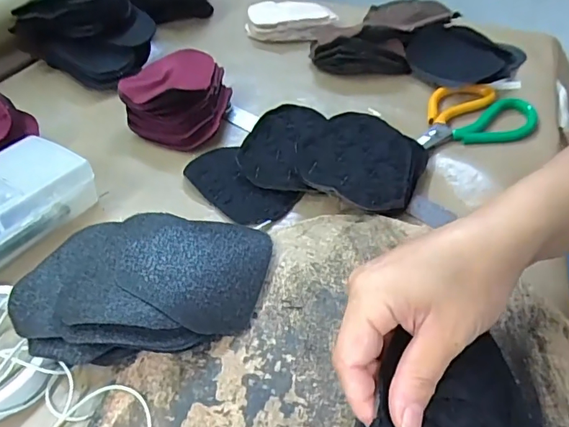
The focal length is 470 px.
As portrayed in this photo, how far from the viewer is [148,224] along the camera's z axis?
1.081 feet

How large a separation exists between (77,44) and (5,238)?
250 mm

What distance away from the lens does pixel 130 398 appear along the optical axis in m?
0.261

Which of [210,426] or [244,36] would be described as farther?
[244,36]

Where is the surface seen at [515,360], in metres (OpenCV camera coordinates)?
(0.138, 0.087, 0.284)

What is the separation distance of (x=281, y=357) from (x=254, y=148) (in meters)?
0.206

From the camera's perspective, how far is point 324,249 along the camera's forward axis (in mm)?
346

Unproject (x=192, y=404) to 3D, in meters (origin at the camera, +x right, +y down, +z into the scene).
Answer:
(-0.050, 0.105, 0.260)

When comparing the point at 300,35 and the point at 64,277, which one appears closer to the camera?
the point at 64,277

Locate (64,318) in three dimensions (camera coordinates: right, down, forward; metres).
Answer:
(-0.124, 0.059, 0.267)

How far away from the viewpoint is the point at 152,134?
0.443 meters

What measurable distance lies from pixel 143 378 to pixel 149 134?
0.245m

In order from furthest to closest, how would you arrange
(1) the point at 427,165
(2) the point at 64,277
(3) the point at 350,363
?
1. (1) the point at 427,165
2. (2) the point at 64,277
3. (3) the point at 350,363

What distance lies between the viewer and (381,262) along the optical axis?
0.817 ft

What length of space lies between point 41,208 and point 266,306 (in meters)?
0.178

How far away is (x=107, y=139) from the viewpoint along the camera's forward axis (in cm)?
44.7

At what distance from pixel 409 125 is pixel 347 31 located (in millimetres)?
176

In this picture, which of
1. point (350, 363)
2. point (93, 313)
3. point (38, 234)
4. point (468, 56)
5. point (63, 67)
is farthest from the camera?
point (468, 56)

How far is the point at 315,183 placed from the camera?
375 mm

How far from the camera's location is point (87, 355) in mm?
270

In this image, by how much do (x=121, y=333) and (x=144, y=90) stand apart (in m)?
0.259

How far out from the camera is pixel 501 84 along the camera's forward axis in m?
0.535

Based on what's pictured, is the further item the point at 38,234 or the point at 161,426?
the point at 38,234
